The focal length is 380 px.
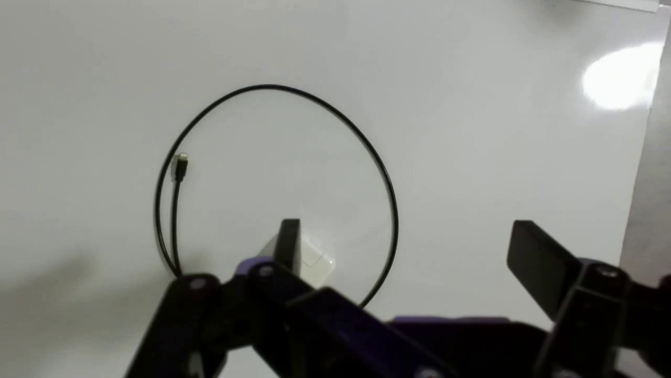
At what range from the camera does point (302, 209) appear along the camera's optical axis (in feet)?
1.15

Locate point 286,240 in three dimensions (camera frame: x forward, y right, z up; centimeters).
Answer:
(13.6, -1.8, -1.7)

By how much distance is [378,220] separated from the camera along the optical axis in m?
0.35

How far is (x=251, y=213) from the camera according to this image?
35.0 centimetres

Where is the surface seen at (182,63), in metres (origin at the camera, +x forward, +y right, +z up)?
(0.336, -0.135, 0.112)

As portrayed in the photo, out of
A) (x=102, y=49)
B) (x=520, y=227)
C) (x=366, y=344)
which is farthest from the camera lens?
(x=102, y=49)

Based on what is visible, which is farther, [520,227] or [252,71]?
[252,71]

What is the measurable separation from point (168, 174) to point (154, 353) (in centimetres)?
28.9

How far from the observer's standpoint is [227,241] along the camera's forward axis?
1.152 feet

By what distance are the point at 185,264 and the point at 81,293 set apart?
0.10 m

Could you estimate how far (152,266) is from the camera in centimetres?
35.1

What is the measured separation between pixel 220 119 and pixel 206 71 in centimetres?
4.3

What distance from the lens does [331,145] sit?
0.35 metres

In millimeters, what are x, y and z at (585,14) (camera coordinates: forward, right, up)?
(345, 223, 158)

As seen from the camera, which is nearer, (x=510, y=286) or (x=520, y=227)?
(x=520, y=227)

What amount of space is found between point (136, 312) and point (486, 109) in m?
0.37

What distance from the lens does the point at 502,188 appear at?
0.35 metres

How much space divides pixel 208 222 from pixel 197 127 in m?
0.09

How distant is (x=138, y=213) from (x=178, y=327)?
29.3cm

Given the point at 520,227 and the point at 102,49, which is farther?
the point at 102,49

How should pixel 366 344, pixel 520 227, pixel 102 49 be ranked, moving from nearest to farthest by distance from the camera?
pixel 366 344 → pixel 520 227 → pixel 102 49

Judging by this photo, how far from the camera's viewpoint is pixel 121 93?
1.106 ft

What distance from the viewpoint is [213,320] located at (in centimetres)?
10.2
